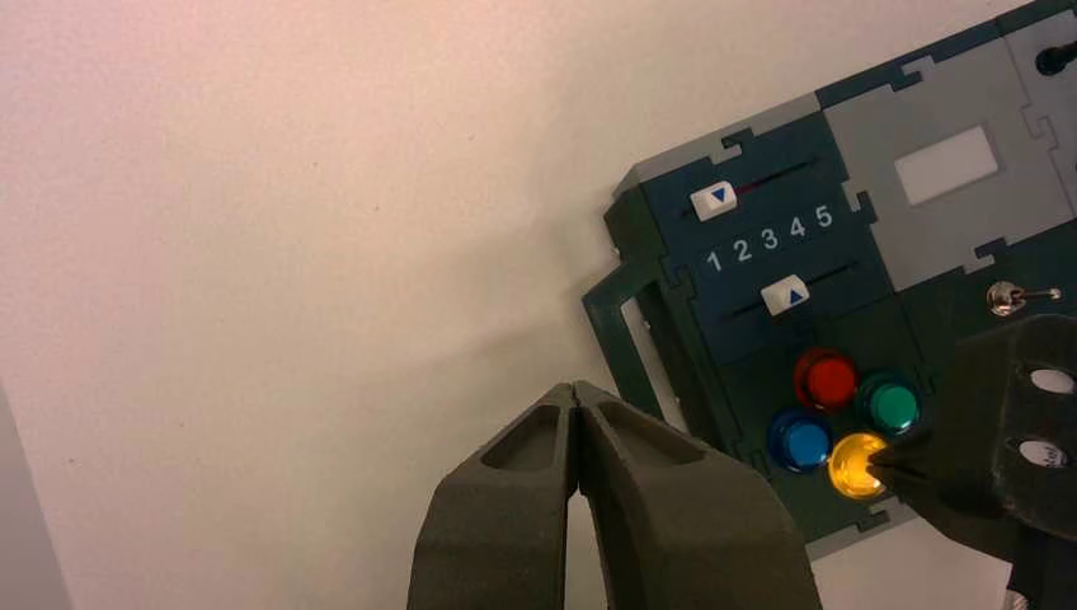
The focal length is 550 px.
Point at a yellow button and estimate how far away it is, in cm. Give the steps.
Pixel: (854, 464)
Edge pixels: (857, 432), (857, 500)
Apparent span = 500 − 432 = 68 px
True span ≈ 3.4 cm
Depth = focal length × true span / apparent span = 550 × 3.4 / 68 = 27.5 cm
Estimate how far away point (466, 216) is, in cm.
36.1
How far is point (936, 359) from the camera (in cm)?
27.8
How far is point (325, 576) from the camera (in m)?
0.36
